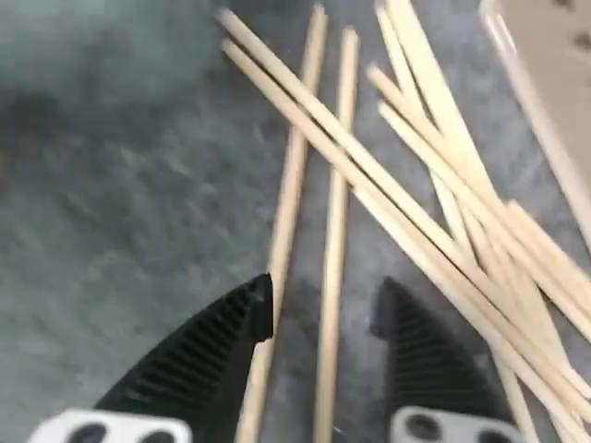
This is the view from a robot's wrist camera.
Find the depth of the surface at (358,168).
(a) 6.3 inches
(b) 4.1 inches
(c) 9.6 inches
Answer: a
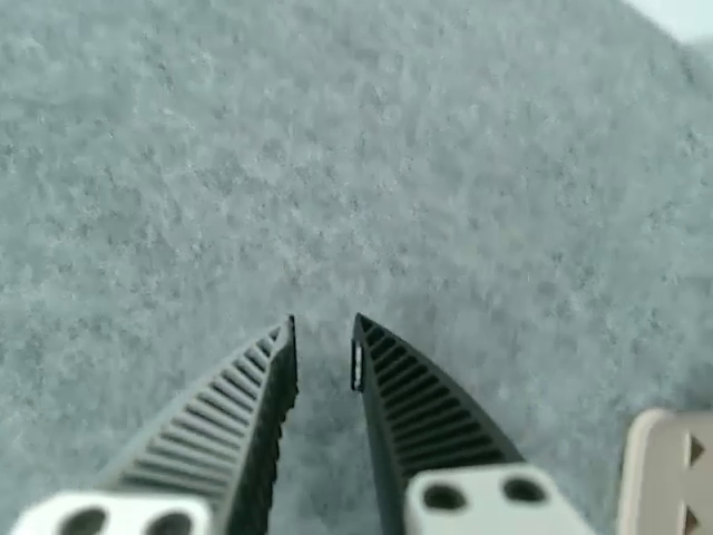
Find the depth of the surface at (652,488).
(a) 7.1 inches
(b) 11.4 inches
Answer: a
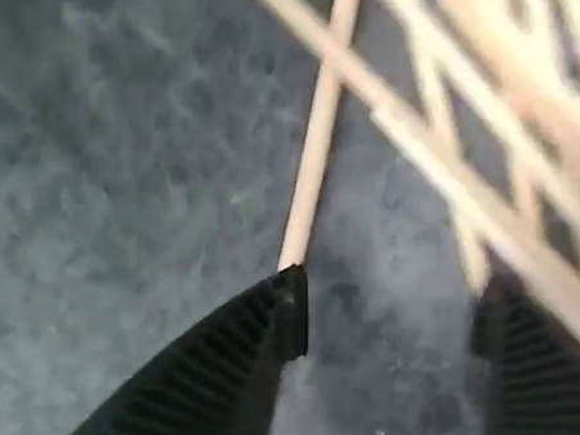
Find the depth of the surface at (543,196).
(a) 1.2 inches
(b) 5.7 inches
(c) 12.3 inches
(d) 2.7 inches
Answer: b
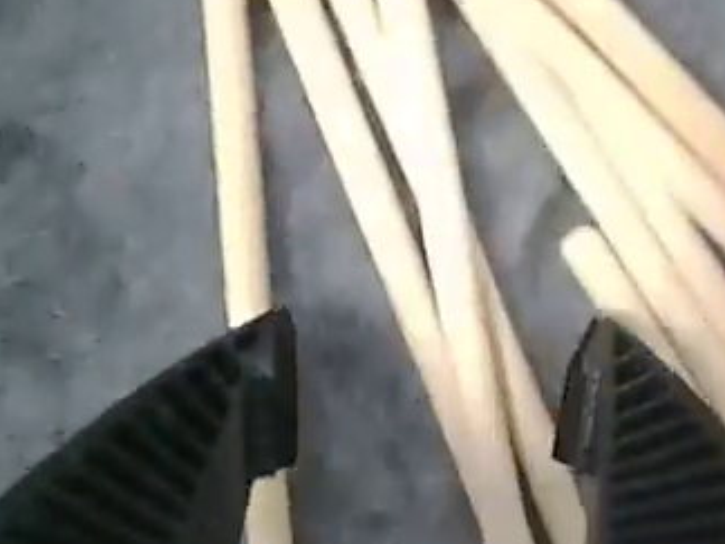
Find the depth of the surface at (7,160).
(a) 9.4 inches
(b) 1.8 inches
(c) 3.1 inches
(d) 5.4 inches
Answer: d
